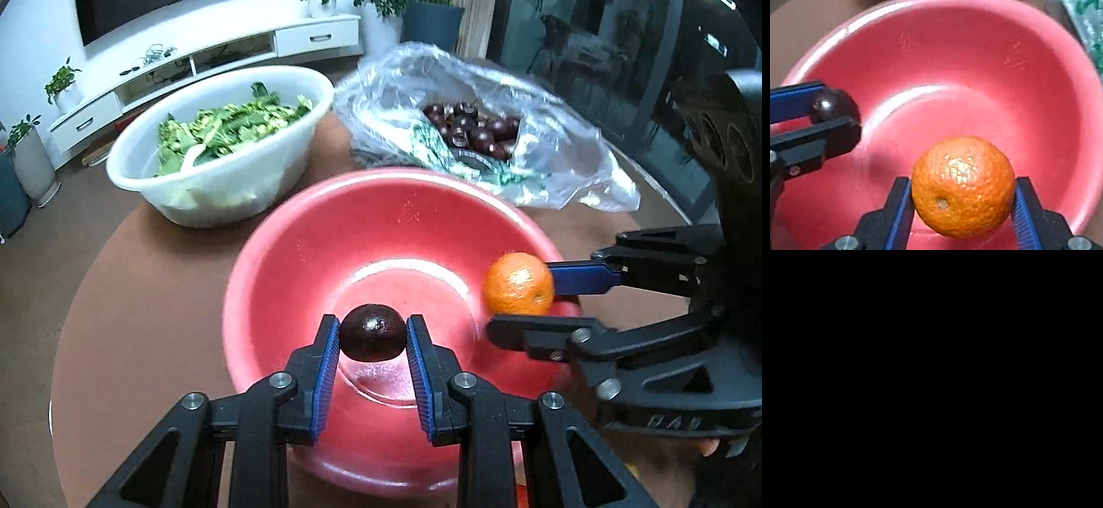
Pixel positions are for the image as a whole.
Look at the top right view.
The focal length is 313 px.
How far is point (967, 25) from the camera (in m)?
0.20
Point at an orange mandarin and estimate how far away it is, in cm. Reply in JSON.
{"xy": [963, 187], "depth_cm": 10.1}
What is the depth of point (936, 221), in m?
0.10
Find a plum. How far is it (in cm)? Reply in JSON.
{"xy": [832, 106], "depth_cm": 14.0}
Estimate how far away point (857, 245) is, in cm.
7.6
